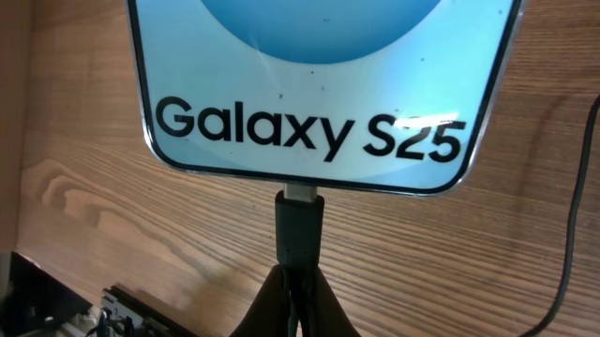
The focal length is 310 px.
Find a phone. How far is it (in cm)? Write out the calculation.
Pixel: (322, 93)
Edge pixels: (141, 97), (493, 97)
Apparent span = 493 − 141 = 352 px
Real span ≈ 6.9 cm
Distance = focal length × real span / apparent span = 310 × 6.9 / 352 = 6.1 cm
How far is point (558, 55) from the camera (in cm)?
23.5
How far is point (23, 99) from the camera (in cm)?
68.6
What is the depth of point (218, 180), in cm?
40.2
